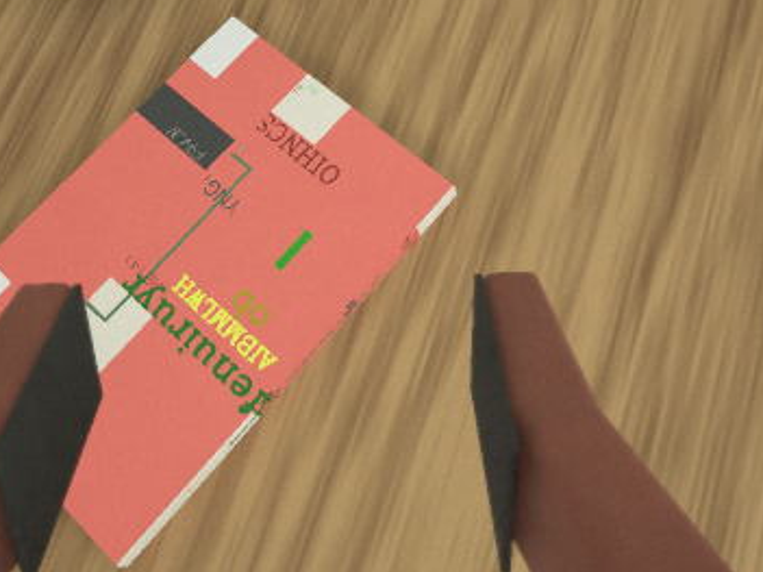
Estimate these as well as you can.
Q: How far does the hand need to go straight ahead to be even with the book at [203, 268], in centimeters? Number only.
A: 20.3
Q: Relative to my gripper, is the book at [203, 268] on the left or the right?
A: left
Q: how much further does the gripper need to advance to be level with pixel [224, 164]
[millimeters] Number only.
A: 233
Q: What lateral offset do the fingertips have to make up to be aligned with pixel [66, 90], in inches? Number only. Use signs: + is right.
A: -4.5
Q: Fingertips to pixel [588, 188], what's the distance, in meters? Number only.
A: 0.258
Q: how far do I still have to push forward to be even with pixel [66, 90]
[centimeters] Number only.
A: 27.6
